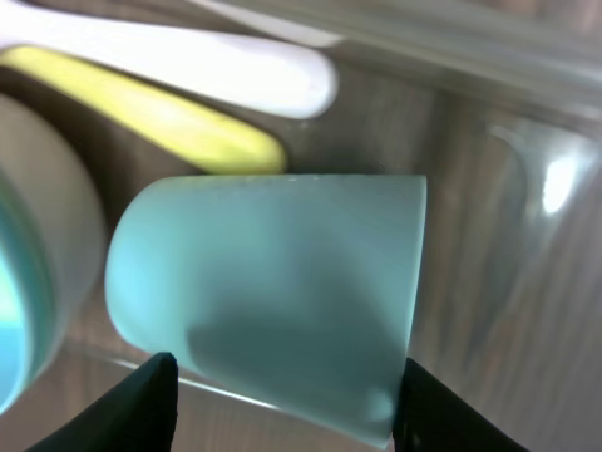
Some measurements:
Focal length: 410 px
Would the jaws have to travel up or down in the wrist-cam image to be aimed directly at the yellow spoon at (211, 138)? For the jaws to point directly at the yellow spoon, the camera frame direction is up.
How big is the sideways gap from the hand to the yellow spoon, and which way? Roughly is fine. The left/right displacement of the yellow spoon relative to the tool tip is 25 millimetres left.
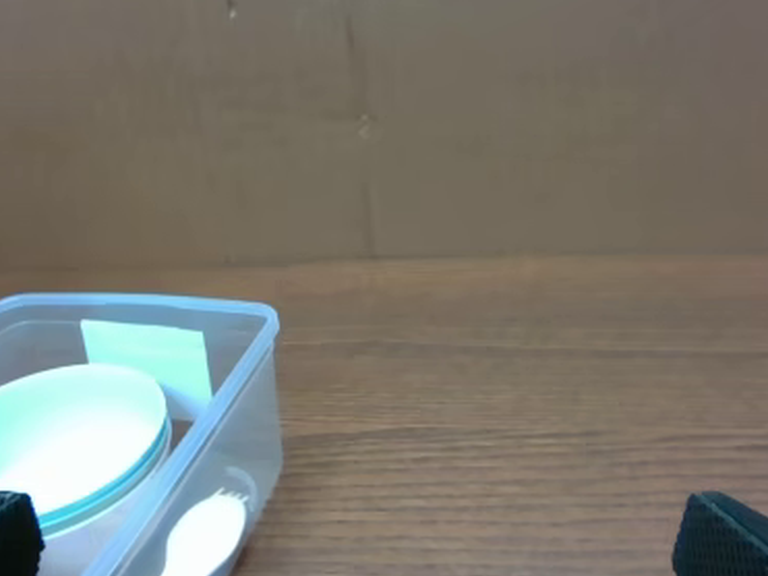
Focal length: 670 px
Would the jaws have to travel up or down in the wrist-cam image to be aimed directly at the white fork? For the jaws to point directly at the white fork, the camera frame direction is down.
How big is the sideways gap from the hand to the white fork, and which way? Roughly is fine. The left/right displacement of the white fork relative to the tool tip is 71 millimetres left.
